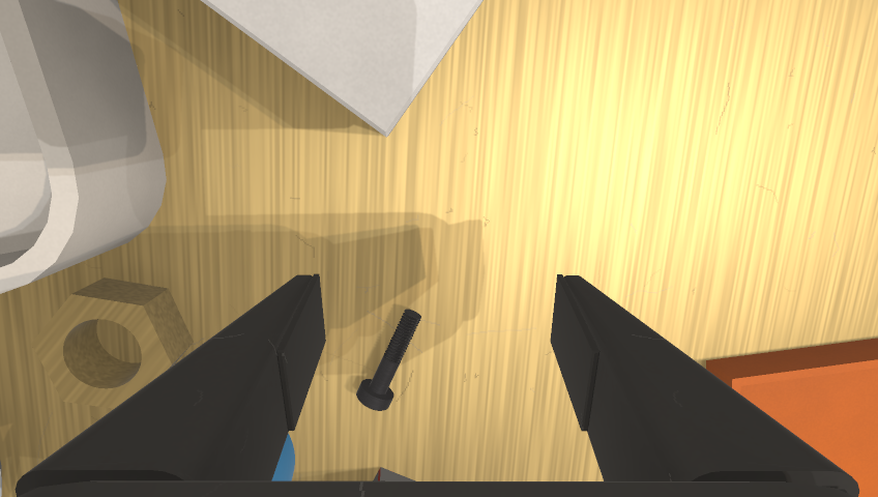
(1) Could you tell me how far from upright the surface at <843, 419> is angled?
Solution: 90°
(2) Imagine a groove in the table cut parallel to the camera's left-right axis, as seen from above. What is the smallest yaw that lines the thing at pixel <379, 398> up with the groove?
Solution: 65°
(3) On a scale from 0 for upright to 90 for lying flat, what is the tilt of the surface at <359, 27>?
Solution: 90°
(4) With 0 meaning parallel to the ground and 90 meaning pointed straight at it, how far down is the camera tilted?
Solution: 77°
